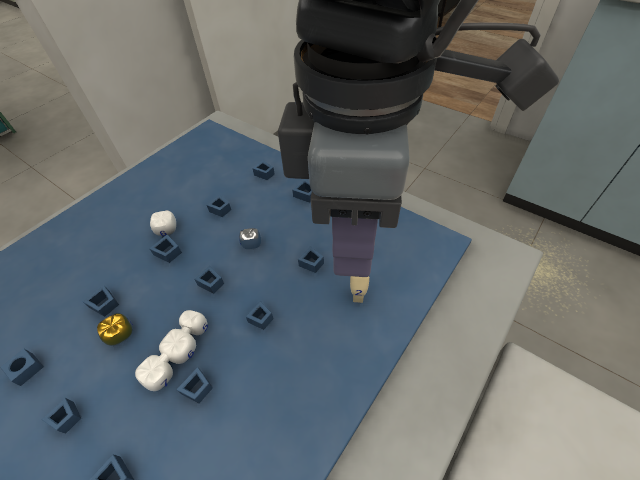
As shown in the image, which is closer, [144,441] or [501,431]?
[144,441]

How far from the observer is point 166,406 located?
0.303m

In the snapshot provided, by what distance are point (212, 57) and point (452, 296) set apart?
153.2 centimetres

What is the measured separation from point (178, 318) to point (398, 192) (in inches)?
10.43

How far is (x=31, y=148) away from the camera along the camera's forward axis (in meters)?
2.089

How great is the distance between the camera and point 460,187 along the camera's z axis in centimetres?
175.7

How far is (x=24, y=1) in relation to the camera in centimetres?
114.1

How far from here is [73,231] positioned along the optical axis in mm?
432

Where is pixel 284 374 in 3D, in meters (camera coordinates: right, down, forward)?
(-0.031, 0.117, 0.316)

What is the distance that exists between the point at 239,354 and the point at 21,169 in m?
2.305

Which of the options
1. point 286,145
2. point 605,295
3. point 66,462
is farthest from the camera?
point 605,295

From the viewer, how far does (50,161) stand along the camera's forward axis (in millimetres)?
2006

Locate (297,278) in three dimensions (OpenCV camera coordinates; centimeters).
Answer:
(-2.3, 4.0, 37.8)

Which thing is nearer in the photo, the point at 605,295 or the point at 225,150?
the point at 225,150

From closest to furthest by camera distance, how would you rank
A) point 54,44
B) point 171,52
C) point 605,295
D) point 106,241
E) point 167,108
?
point 106,241 → point 54,44 → point 605,295 → point 171,52 → point 167,108

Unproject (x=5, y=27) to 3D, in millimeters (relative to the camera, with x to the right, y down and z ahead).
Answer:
(-2834, -1915, 3279)

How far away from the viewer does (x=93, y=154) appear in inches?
79.99

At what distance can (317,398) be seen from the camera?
11.91 inches

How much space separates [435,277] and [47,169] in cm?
228.5

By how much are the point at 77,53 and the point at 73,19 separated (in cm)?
10.3

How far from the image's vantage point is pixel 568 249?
150.2 cm

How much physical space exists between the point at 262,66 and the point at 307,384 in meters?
1.782

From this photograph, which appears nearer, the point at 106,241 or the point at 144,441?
the point at 144,441
